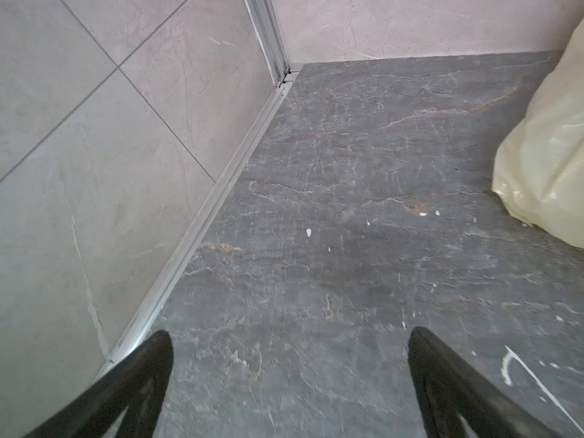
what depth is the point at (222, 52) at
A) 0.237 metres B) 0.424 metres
B
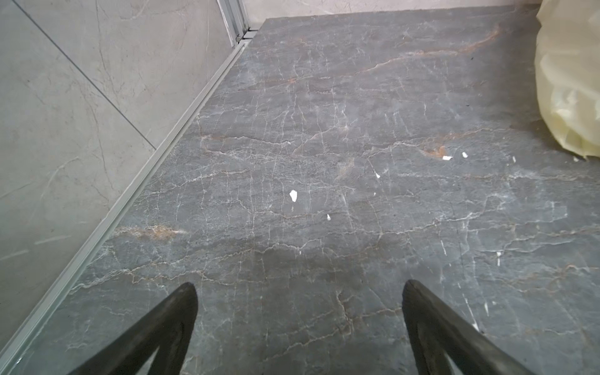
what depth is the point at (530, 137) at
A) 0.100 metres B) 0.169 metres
B
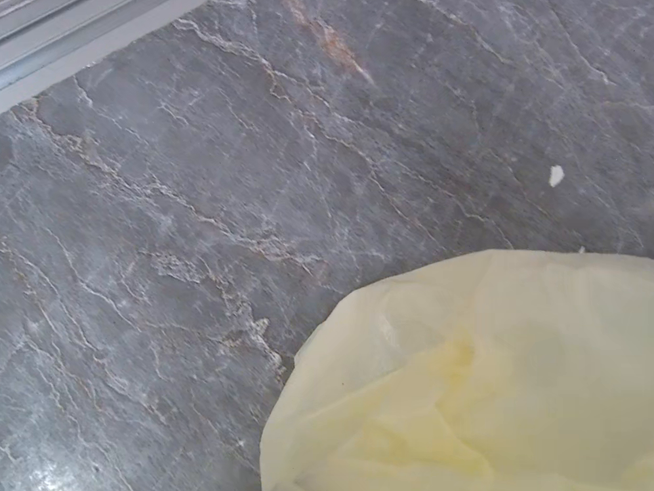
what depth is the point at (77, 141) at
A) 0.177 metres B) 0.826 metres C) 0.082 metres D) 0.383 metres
A
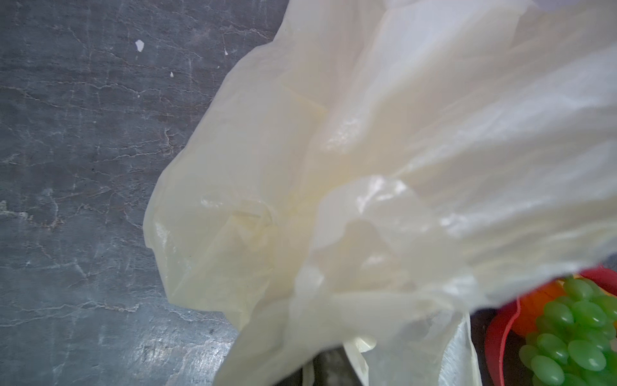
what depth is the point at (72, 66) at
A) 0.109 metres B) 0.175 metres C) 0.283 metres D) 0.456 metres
B
